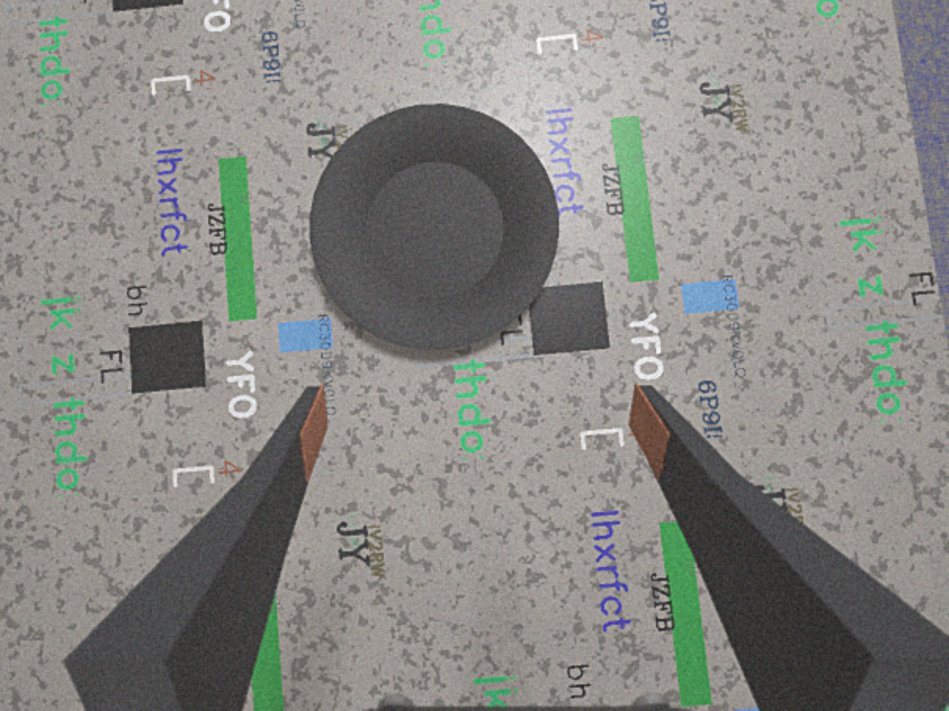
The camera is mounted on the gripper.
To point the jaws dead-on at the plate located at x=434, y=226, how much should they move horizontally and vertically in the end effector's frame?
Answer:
1.9 cm left and 0.2 cm up
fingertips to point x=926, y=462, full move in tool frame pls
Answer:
32.7 cm right, 14.6 cm down and 16.0 cm forward
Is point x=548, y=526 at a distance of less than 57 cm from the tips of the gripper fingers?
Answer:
Yes
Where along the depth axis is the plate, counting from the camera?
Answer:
39.8 cm
